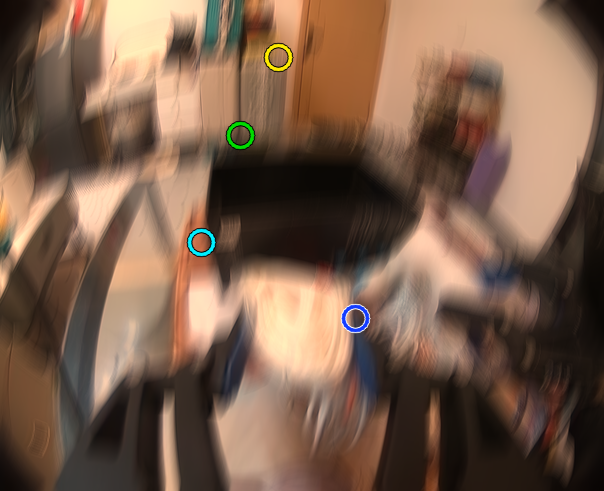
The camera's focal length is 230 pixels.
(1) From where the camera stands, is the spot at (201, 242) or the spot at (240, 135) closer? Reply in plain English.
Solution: Comparing how far the spot at (201, 242) and the spot at (240, 135) are from the camera, the nearer is the spot at (201, 242).
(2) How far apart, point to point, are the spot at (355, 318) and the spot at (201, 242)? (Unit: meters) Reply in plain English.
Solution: The actual distance between the spot at (355, 318) and the spot at (201, 242) is close to 0.182m.
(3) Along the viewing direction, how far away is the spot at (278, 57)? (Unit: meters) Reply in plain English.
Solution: Along the camera's viewing axis, the spot at (278, 57) is 1.312m out.
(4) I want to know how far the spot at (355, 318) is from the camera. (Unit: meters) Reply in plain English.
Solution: From the lens, the spot at (355, 318) is about 0.103m away.
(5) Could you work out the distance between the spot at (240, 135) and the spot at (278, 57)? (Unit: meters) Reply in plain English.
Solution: The Euclidean distance from the spot at (240, 135) to the spot at (278, 57) measures 0.733m.
